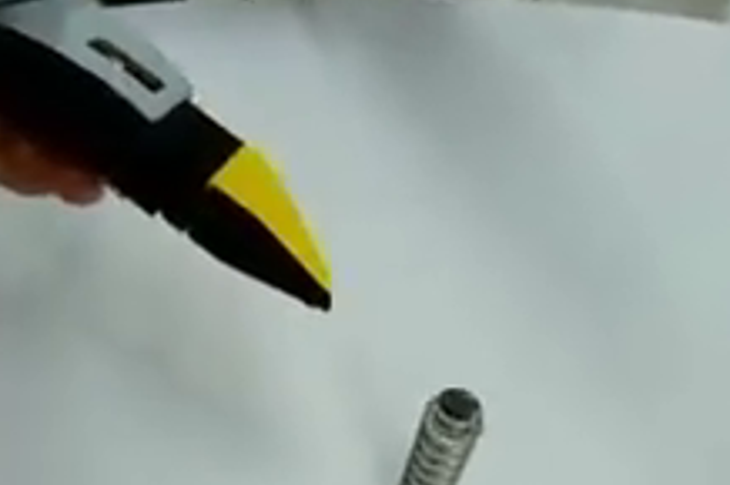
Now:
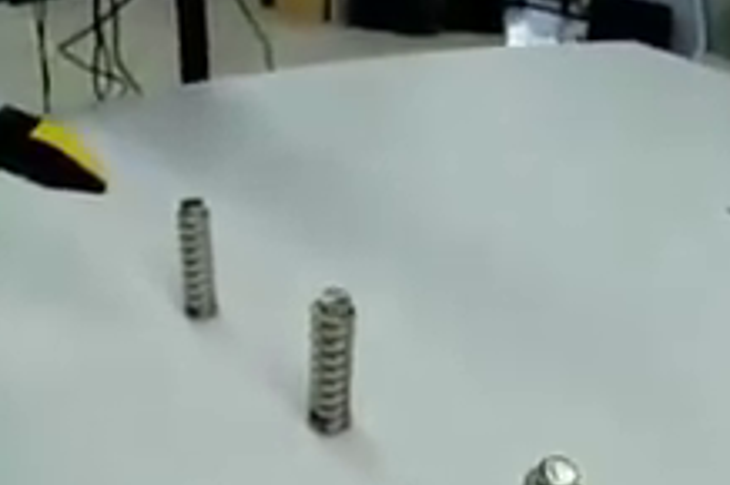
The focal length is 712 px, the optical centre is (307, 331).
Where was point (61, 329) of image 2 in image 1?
[203, 464]
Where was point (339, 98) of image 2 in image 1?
[627, 66]
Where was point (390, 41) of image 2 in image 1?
out of view
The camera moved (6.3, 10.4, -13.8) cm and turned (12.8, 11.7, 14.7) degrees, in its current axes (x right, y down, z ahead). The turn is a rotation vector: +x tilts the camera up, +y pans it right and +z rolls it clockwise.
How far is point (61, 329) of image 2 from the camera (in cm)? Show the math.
Same point in image 1: (203, 464)
Lens distortion: too large to triangulate
Estimated depth ~ 33.7 cm
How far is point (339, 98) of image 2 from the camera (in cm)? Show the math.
Same point in image 1: (627, 66)
Lens distortion: too large to triangulate
Estimated depth ~ 69.0 cm
